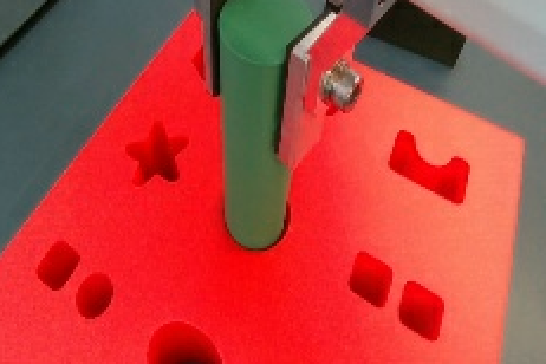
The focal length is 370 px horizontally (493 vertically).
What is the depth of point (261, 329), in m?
0.170
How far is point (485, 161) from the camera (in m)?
0.208
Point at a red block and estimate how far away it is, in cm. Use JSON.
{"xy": [384, 360], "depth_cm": 16.2}
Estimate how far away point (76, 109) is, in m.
0.301
